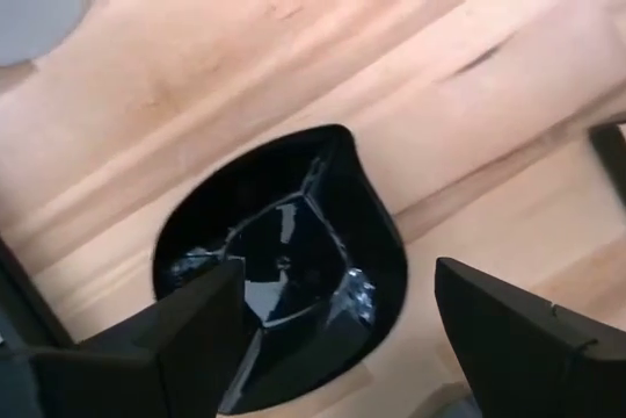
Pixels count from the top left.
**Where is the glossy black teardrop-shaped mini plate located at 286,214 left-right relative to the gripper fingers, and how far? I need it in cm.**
2 to the left

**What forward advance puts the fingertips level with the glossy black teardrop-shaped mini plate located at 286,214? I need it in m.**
0.04

